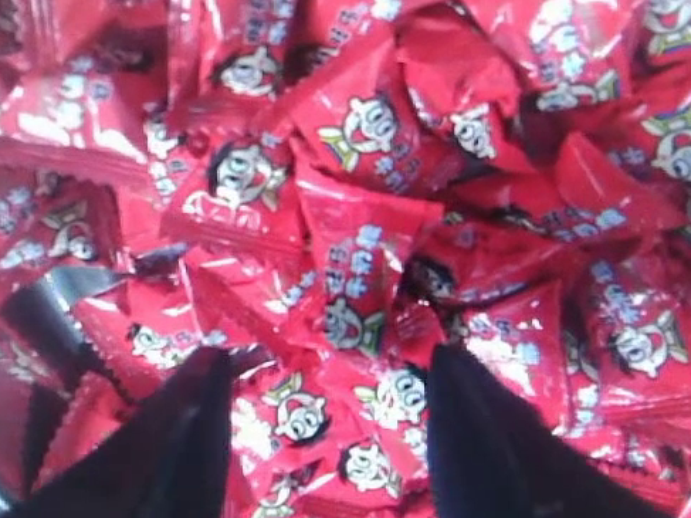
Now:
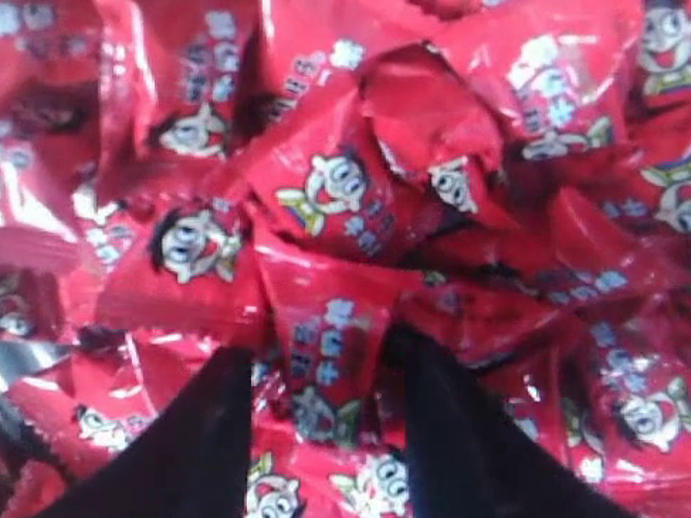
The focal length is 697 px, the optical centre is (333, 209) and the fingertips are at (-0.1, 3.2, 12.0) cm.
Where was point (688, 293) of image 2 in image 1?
[681, 236]
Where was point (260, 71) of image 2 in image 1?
[308, 20]
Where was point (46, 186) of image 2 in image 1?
[121, 115]
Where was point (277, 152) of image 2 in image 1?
[320, 94]
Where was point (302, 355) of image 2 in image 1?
[336, 272]
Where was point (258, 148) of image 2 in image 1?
[304, 89]
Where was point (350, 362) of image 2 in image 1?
[377, 278]
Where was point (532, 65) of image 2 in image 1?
[550, 22]
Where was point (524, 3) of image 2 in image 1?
out of view
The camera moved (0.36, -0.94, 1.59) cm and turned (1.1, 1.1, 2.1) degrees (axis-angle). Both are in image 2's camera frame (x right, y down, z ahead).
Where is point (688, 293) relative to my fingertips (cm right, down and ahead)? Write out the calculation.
Same point in image 1: (681, 236)
Lens distortion: small
Without the rotation = (681, 236) rotated by (-1.1, -1.1, -2.1) degrees = (666, 237)
Parallax in y = 237 - 293 = -56 px
Pixels from centre = 237 - 209 = 28 px
Depth = (focal length · move down - pixels from centre · move ahead) / parallax = (697 · (-0.94) - 28 · 1.59) / (-56) = (-655.18 - 44.52) / (-56) = -699.7 / (-56) = 12.5 cm
Right of the camera = (x - centre x) · depth / focal length = (688 - 333) · 12.5 / 697 = 6.4 cm
Down from the camera = (y - centre y) · depth / focal length = (293 - 209) · 12.5 / 697 = 1.5 cm
Offset = (right, down, depth) - fingertips = (6.4, 1.5, 12.5) - (-0.1, 3.2, 12.0) = (6.5, -1.7, 0.5) cm
Between the fingers? no
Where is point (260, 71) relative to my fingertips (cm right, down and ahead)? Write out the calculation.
Same point in image 1: (308, 20)
Lens distortion: small
Without the rotation = (308, 20) rotated by (-1.1, -1.1, -2.1) degrees = (288, 35)
Parallax in y = 35 - 71 = -36 px
Pixels from centre = 35 - 209 = -174 px
Depth = (focal length · move down - pixels from centre · move ahead) / parallax = (697 · (-0.94) - (-174) · 1.59) / (-36) = (-655.18 - (-276.66)) / (-36) = -378.52 / (-36) = 10.5 cm
Right of the camera = (x - centre x) · depth / focal length = (260 - 333) · 10.5 / 697 = -1.1 cm
Down from the camera = (y - centre y) · depth / focal length = (71 - 209) · 10.5 / 697 = -2.1 cm
Offset = (right, down, depth) - fingertips = (-1.1, -2.1, 10.5) - (-0.1, 3.2, 12.0) = (-1.0, -5.3, -1.5) cm
Between the fingers? no
